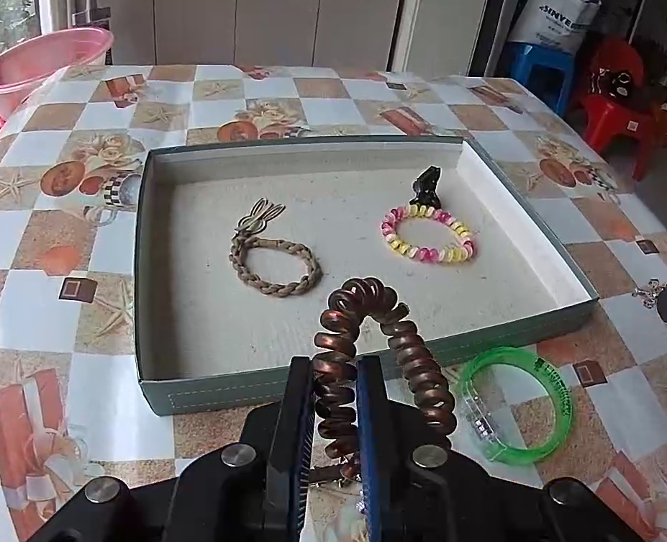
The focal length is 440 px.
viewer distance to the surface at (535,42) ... 1.452m
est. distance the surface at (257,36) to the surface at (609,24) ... 1.785m
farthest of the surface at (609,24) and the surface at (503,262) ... the surface at (609,24)
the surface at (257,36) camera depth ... 1.399m
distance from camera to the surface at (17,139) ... 0.357m
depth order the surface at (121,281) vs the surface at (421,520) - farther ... the surface at (121,281)
